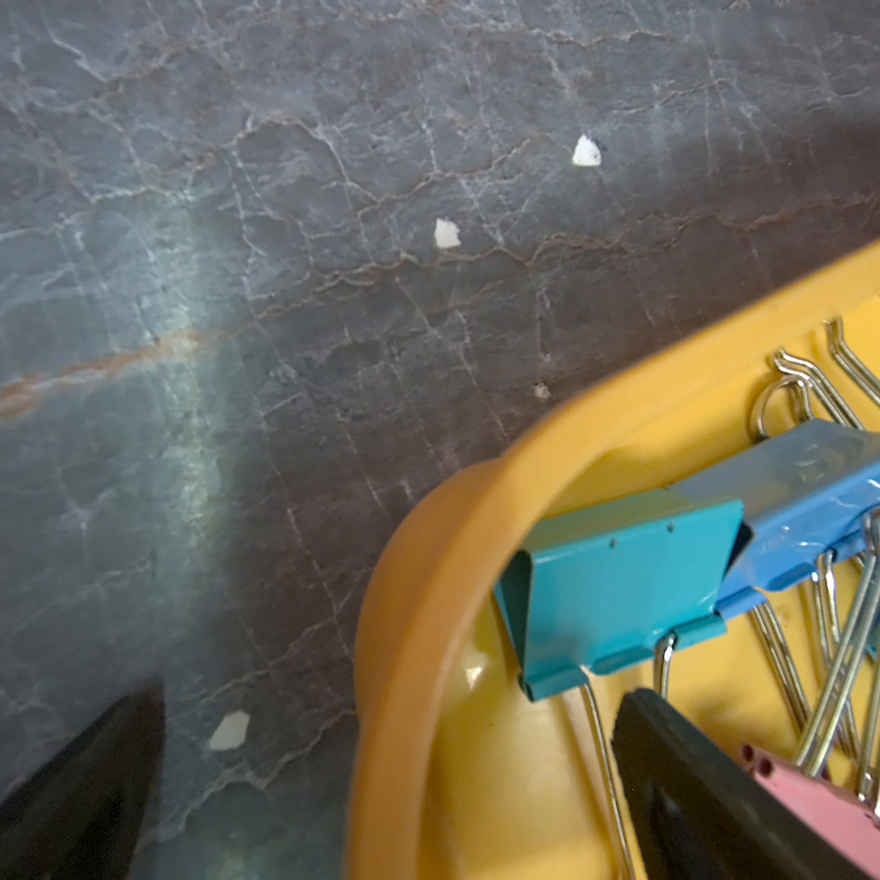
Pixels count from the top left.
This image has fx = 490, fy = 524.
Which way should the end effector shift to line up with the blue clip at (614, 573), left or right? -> For the blue clip at (614, 573), it's right.
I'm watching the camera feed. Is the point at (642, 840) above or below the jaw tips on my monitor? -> The point at (642, 840) appears below the jaw tips in the picture.
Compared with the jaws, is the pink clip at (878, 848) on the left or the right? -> I'm going with right.
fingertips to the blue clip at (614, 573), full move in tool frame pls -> Move the gripper 45 millimeters to the right, 21 millimeters up and 14 millimeters forward.
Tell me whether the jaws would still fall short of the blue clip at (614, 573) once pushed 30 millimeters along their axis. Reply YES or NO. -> NO
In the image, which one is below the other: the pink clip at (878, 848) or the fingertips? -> In the image, the pink clip at (878, 848) is below the fingertips.
